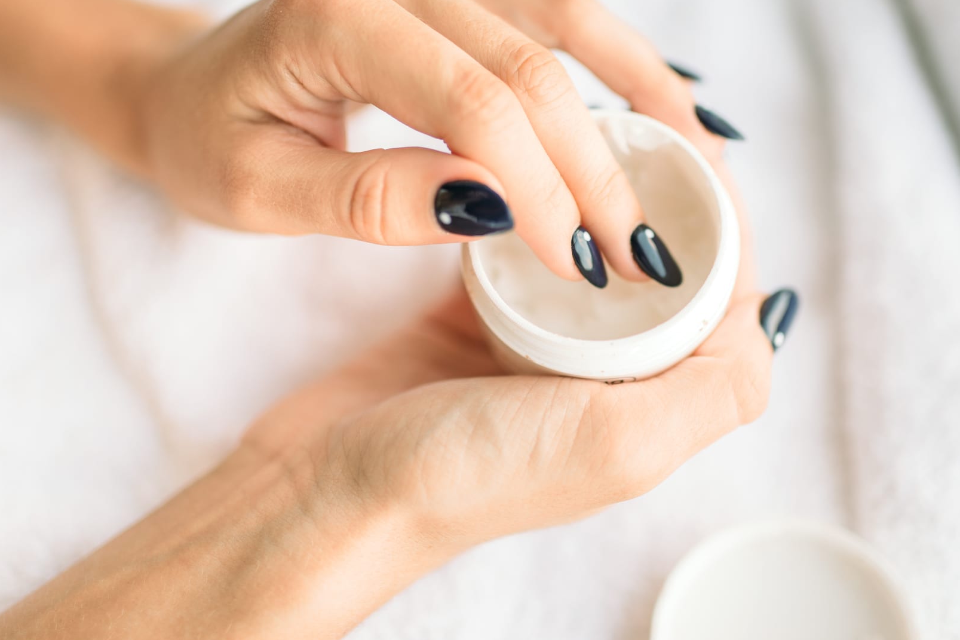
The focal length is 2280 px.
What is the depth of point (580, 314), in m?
0.531
